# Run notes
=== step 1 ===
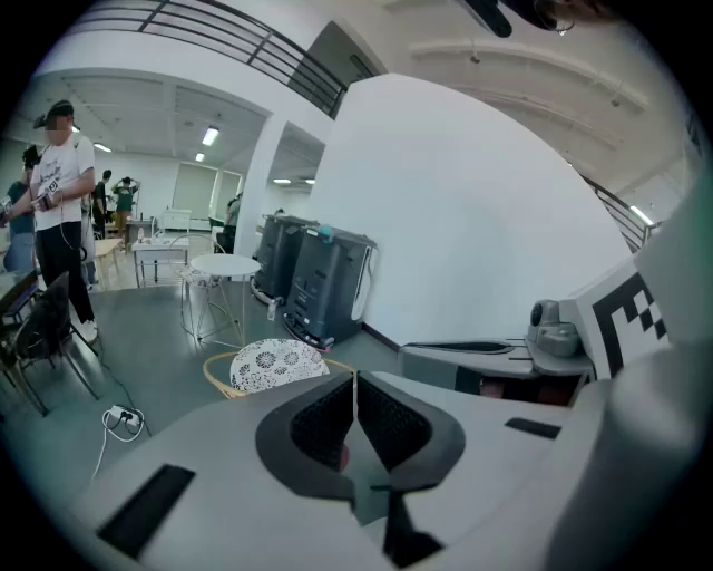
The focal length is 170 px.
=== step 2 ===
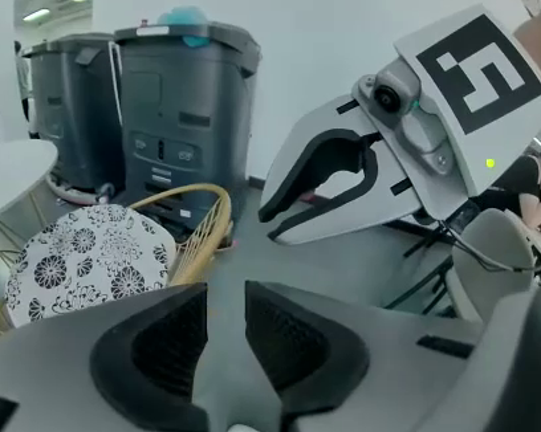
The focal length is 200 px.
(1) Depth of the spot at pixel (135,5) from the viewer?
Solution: 67 cm
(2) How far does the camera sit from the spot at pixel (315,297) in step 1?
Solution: 142 cm
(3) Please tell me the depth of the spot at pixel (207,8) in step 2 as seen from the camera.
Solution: 80 cm
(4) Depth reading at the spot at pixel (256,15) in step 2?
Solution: 85 cm
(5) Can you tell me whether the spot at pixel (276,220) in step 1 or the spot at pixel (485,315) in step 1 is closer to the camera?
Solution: The spot at pixel (485,315) in step 1
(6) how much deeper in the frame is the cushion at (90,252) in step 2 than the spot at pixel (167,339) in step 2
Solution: 32 cm
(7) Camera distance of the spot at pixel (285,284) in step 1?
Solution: 194 cm
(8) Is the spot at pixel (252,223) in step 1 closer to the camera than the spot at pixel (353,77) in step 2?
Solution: No
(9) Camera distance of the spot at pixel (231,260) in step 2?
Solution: 108 cm
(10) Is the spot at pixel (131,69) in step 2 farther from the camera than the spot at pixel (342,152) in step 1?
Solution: No
